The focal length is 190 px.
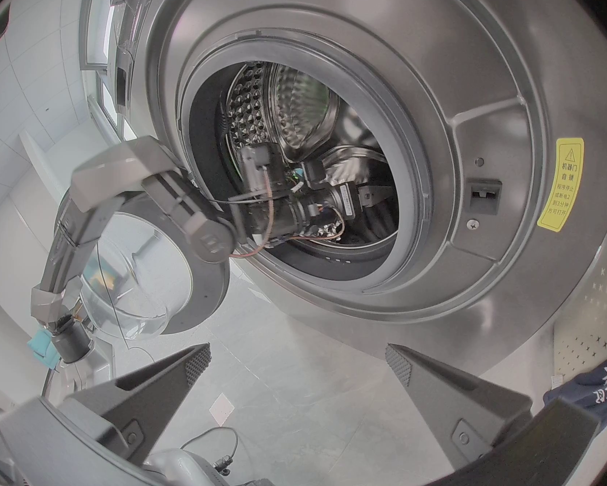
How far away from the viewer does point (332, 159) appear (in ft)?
1.481

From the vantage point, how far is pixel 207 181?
275 mm

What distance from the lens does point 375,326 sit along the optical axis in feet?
0.916

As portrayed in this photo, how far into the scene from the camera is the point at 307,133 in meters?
0.435

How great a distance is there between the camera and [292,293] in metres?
0.389

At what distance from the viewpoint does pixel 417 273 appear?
156mm

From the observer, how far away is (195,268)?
1.177 feet

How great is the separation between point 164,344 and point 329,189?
1079 millimetres

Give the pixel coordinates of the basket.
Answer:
(590, 321)

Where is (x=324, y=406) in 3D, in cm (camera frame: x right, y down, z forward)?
(5.7, 41.1, 38.0)

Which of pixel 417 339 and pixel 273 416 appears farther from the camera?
pixel 273 416

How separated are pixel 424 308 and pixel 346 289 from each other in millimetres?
103

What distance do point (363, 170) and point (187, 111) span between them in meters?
0.371

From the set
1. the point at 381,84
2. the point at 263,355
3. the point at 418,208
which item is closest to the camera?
the point at 381,84

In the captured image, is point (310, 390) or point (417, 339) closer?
point (417, 339)

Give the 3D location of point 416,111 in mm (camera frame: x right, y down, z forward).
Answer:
(58, -67, 77)

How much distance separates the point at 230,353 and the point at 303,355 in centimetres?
29.9

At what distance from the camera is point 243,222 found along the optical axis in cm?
22.1
